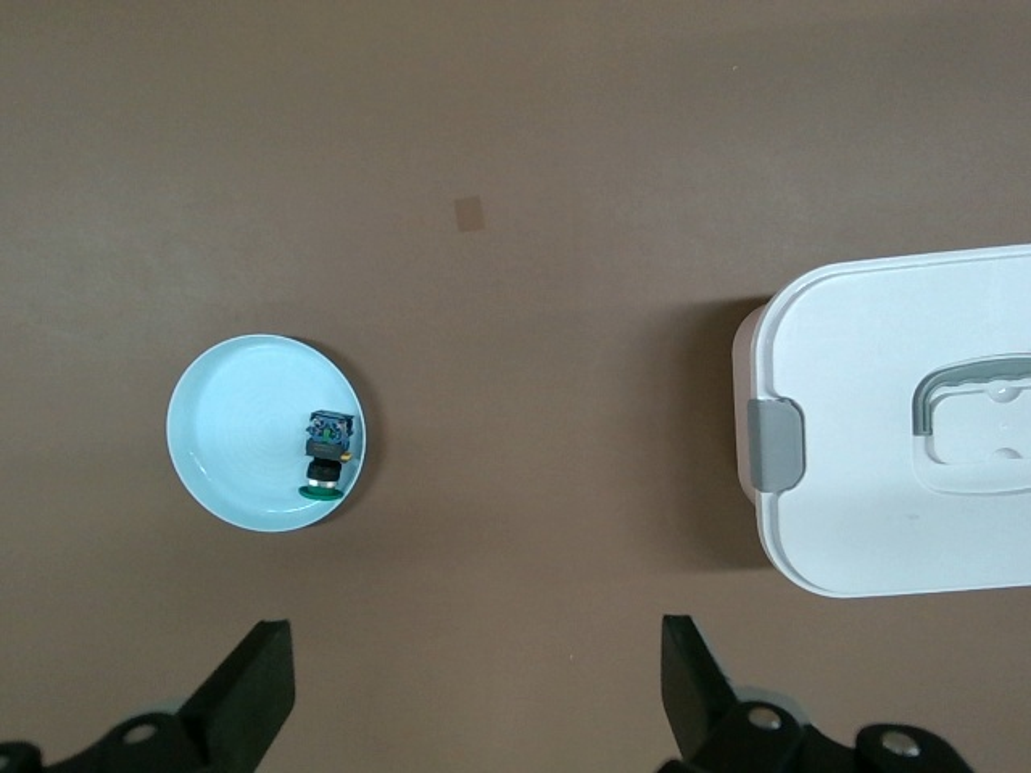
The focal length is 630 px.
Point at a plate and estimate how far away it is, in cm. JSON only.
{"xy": [232, 409], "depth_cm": 58.9}
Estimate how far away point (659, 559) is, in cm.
59.9
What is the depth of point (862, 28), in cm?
53.7
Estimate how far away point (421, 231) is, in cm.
56.6
